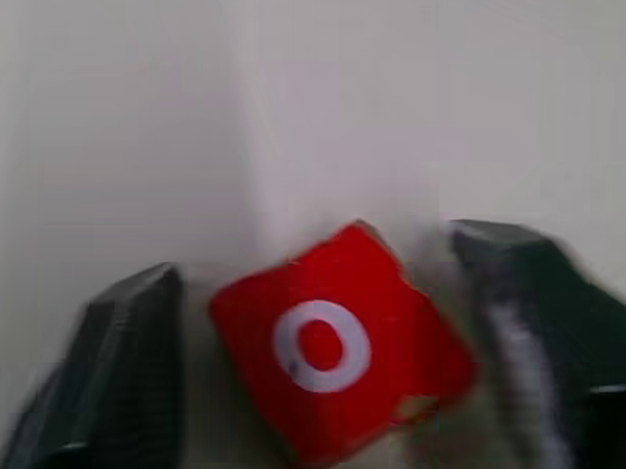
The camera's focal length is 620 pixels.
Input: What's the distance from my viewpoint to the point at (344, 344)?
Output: About 3.7 inches.
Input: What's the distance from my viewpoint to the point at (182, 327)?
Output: About 4.2 inches.
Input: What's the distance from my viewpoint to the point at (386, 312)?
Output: About 3.7 inches.
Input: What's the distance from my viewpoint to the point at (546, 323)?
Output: About 2.9 inches.
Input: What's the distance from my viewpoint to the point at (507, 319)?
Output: About 3.3 inches.
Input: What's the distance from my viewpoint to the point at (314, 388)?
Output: About 3.6 inches.
